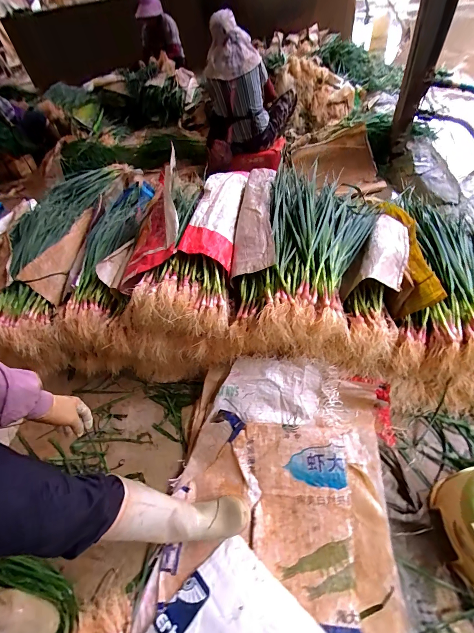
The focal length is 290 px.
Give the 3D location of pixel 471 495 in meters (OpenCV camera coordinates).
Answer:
(0.529, 0.402, 0.664)

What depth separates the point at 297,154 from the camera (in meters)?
2.471

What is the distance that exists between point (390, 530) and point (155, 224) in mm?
1114

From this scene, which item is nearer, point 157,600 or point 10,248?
point 157,600

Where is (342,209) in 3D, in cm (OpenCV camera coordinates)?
(35.9, -36.1, 99.9)

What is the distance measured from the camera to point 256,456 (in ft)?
2.907

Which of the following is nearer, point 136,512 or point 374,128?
point 136,512

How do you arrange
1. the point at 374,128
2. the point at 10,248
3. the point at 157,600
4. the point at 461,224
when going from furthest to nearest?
1. the point at 374,128
2. the point at 10,248
3. the point at 461,224
4. the point at 157,600

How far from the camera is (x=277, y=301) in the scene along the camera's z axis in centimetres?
78.3

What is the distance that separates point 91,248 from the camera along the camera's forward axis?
1.261m

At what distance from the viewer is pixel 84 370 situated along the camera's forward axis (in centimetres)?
123.6

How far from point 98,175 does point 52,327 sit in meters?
1.296

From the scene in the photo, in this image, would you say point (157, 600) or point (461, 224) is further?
point (461, 224)

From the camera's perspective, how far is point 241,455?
0.877 meters

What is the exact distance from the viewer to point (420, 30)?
5.830 ft

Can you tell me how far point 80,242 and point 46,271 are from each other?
19.1cm

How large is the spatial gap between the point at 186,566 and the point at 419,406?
33.22 inches

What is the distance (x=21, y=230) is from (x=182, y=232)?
2.874 feet

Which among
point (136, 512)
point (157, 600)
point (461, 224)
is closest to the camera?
point (136, 512)

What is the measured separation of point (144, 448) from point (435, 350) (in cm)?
97.3

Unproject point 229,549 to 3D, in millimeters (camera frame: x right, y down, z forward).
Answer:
(-20, 607, 769)

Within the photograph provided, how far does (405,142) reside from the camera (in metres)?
2.118

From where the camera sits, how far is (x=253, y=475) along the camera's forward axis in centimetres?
86.8
